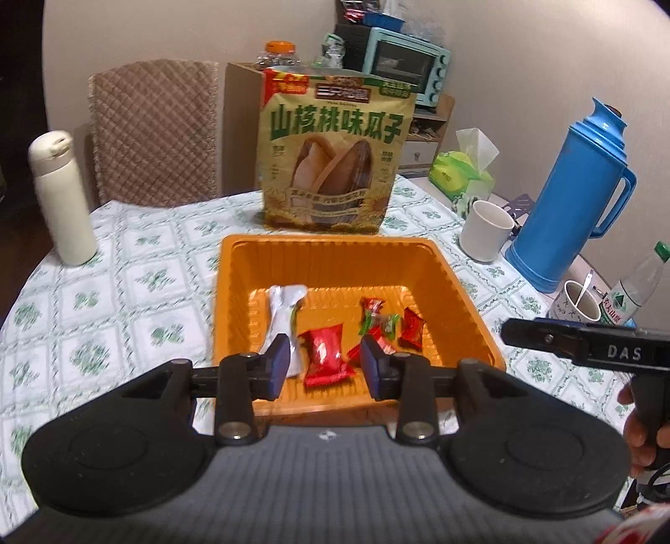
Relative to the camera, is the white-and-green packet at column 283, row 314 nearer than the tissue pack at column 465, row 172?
Yes.
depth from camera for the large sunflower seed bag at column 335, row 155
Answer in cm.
About 39.4 cm.
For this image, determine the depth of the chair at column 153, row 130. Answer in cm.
It's about 83.2 cm away.
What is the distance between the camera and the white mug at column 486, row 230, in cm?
Maybe 46.8 cm.
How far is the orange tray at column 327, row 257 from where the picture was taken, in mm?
That's 383 mm.
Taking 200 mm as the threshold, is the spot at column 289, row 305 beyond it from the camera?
Yes.
